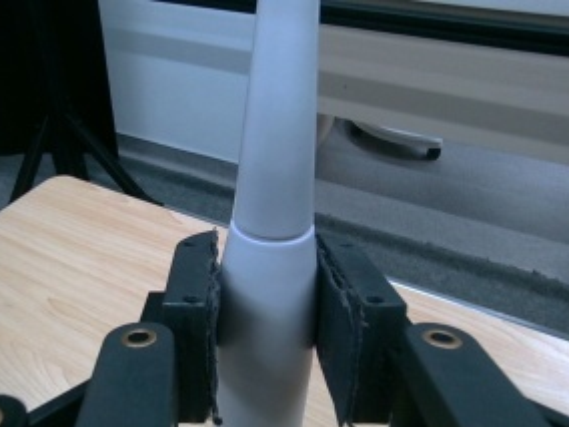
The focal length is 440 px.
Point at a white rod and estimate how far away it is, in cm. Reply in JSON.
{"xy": [265, 325], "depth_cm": 9.0}
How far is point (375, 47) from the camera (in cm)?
118.1
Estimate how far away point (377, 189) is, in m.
1.591
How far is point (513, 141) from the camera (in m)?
1.166
